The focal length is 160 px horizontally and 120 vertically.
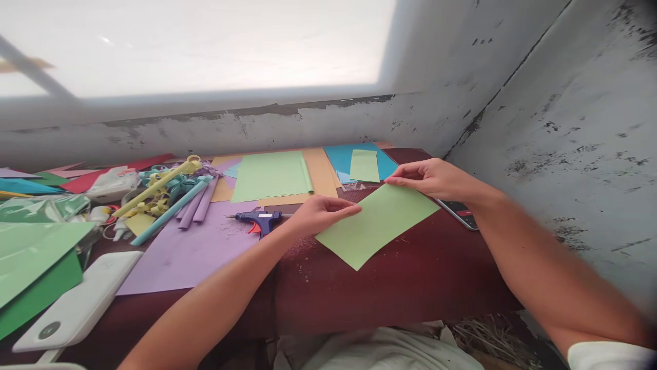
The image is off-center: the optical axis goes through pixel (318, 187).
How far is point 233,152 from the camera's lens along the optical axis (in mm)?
705

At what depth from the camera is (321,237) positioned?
303mm

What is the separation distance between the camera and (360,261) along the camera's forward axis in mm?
291

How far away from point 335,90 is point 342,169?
34.6 centimetres

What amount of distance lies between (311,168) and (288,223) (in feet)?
1.01

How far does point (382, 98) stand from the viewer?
0.59m

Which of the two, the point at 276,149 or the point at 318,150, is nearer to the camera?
the point at 318,150

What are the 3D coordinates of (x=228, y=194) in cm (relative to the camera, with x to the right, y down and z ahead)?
(-25.3, 2.7, 45.6)

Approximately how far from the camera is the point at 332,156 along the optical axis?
1.915 ft

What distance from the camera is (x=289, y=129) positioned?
0.65 metres

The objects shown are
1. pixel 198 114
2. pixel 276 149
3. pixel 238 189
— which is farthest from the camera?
pixel 276 149

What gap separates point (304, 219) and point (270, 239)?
0.210 ft

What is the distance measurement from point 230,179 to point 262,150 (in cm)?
27.1

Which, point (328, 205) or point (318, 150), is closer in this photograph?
point (328, 205)

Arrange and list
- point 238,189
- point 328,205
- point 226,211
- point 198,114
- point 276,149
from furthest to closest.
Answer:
point 276,149 > point 198,114 > point 238,189 > point 226,211 > point 328,205

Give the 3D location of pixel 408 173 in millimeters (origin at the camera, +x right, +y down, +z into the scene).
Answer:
(155, -30, 280)

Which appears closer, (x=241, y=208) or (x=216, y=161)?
(x=241, y=208)

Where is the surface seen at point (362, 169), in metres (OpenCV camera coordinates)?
(0.137, -0.072, 0.511)

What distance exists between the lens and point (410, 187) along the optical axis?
0.27 meters

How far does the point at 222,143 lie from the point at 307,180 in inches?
17.89

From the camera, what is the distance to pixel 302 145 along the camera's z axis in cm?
71.5

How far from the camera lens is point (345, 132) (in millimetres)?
684

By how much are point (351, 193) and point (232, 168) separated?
41.5 cm
